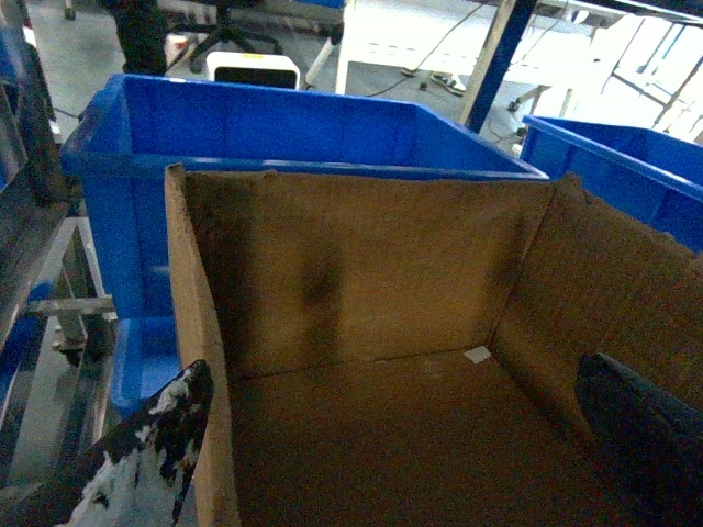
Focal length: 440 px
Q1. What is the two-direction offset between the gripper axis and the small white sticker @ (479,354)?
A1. right by 11.9 centimeters, down by 24.0 centimeters

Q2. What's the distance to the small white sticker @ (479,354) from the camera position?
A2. roughly 46.4 centimeters

